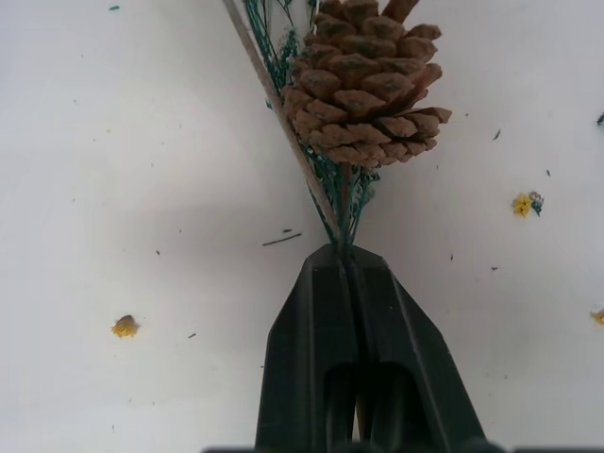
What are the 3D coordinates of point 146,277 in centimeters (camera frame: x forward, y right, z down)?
(11.2, -4.7, 1.5)

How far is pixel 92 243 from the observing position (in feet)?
0.366

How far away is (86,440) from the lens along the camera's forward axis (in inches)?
4.37

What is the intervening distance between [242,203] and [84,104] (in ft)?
0.189

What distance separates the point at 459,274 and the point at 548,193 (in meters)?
0.041

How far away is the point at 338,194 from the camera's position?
0.325ft

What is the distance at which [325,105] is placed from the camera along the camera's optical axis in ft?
0.274

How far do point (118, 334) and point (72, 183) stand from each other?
48 millimetres

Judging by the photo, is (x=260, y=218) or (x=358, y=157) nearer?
(x=358, y=157)

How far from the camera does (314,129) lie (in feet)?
0.285

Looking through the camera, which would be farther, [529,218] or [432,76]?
[529,218]

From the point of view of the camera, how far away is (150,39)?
0.112 m

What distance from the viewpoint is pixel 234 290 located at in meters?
0.112

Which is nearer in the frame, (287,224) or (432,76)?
(432,76)

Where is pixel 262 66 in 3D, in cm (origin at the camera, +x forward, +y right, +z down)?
(10.2, -1.1, -4.5)

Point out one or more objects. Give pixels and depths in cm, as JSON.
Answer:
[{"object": "sparse sprig", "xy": [345, 200], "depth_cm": 9.9}]

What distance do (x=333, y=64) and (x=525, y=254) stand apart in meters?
0.089

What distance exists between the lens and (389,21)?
0.082 m
